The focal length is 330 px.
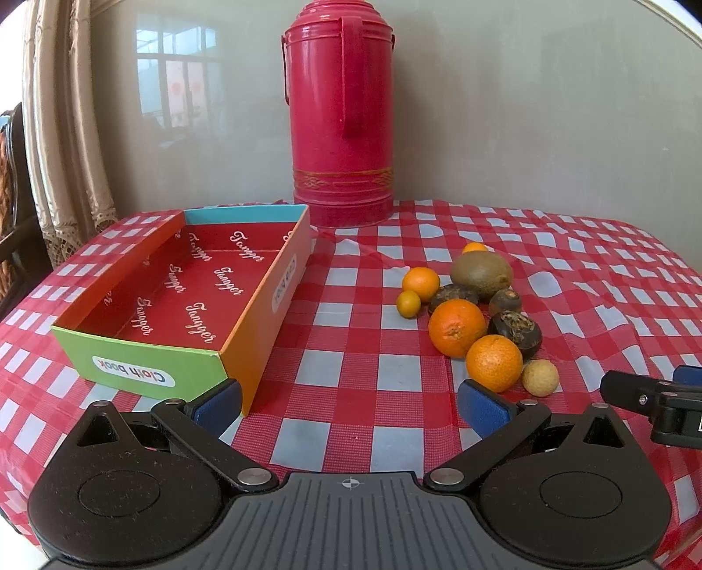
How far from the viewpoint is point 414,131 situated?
509mm

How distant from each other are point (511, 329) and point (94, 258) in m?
0.58

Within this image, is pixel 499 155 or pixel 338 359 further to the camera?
pixel 499 155

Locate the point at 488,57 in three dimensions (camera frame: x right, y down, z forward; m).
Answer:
(0.239, -0.427, 0.411)

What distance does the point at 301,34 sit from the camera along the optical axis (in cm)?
31.1

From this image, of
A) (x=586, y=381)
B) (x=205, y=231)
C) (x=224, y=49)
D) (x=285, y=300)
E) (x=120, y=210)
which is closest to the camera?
(x=586, y=381)

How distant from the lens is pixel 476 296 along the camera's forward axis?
0.866 ft

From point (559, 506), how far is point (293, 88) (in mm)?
478

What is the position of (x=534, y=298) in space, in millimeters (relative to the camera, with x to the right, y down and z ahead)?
(189, -5, 301)

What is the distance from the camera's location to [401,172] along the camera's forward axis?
551mm

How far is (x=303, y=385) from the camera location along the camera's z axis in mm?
226

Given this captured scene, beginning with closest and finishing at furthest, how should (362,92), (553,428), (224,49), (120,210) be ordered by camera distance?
1. (553,428)
2. (362,92)
3. (224,49)
4. (120,210)

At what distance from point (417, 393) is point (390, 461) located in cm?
5.7

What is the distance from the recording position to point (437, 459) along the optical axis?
174 mm

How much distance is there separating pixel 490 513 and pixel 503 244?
0.42m

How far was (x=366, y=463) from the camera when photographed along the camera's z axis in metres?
0.17

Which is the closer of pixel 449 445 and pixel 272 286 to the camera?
pixel 449 445

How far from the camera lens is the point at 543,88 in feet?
1.38

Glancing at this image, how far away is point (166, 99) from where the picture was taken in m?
0.49

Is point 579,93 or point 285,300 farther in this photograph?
point 579,93

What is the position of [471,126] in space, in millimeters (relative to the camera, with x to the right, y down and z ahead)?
(213, -312, 489)

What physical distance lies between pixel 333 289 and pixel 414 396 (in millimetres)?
150

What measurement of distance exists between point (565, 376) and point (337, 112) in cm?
37.9
